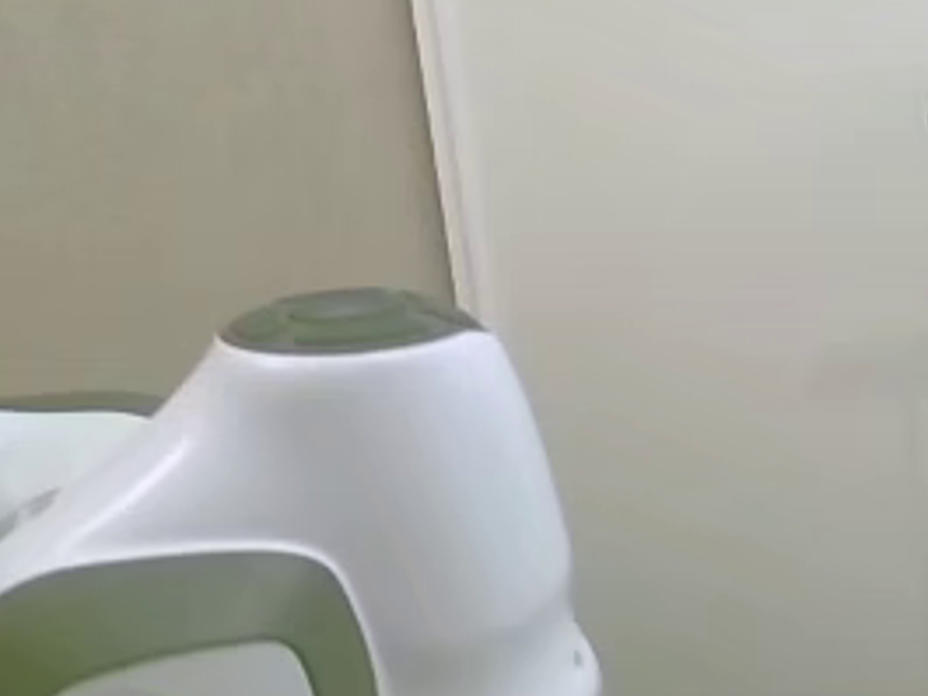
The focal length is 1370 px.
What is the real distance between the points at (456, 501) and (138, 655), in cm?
9.0
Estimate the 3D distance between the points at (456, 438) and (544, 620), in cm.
6.7
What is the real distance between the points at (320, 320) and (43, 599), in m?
0.099
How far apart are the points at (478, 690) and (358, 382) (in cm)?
9.7
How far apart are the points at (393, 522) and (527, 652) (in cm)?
6.1
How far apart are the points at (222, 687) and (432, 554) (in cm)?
6.5
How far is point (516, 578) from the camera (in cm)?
38.5
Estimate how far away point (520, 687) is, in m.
0.397
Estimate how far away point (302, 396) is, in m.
0.352
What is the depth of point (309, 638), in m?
0.352
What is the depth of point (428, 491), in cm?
36.5
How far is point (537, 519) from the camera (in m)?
0.390
